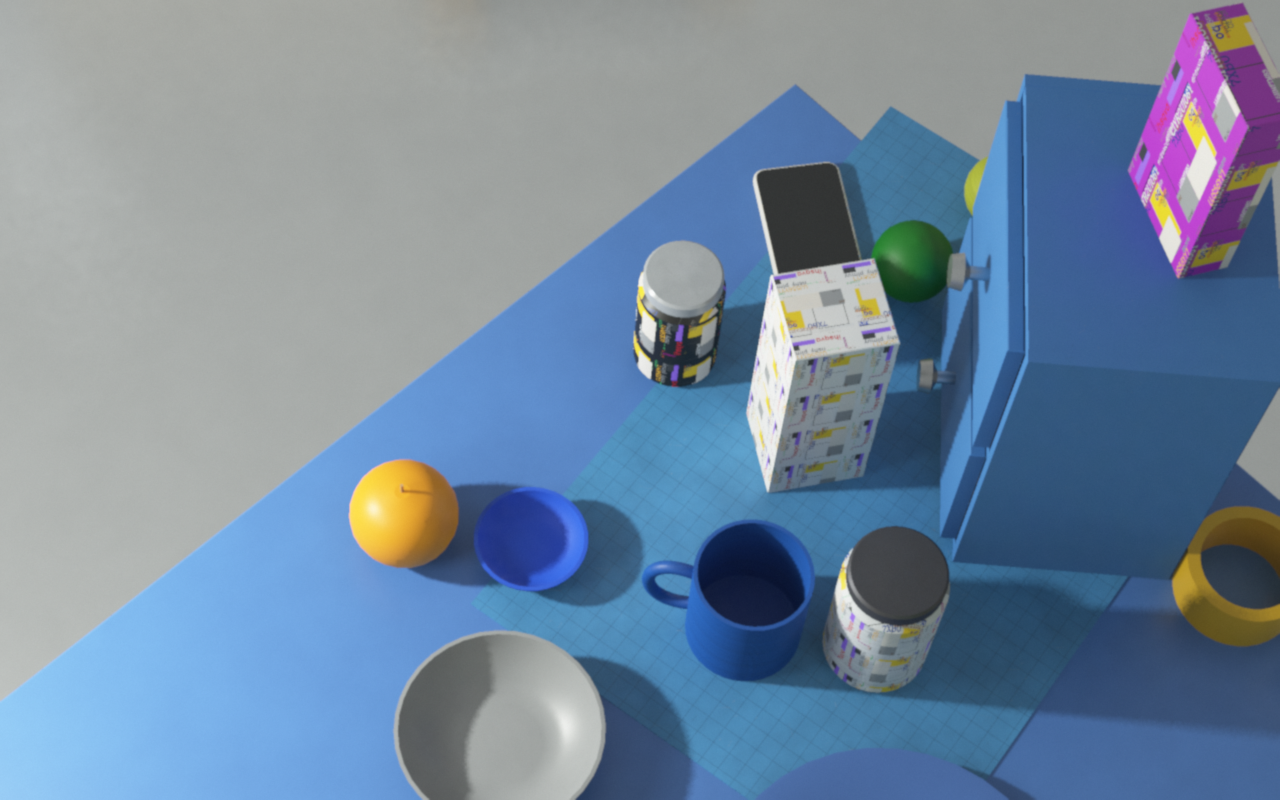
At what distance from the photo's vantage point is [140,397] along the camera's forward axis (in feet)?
8.74

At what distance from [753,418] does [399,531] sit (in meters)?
0.30

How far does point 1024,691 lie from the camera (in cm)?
182.8

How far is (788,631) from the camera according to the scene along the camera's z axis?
5.774 ft

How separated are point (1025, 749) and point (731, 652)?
234 millimetres

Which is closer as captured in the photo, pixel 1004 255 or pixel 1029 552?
pixel 1004 255

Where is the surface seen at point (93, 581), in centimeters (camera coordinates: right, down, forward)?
(-57.5, 19.1, 255.8)

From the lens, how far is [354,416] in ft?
8.74

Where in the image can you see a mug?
(745, 593)

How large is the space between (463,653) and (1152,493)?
0.52m

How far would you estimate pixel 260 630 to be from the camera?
182.5 centimetres

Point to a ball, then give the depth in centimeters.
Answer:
[912,260], 193.3 centimeters

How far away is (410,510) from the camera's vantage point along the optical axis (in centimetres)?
179.7

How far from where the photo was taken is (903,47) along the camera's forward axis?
2.94m

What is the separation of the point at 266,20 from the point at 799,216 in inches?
43.90

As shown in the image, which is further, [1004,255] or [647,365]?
[647,365]

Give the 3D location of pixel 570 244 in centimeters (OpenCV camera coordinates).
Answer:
(-8.0, -17.8, 278.4)

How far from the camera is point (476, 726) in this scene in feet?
5.88
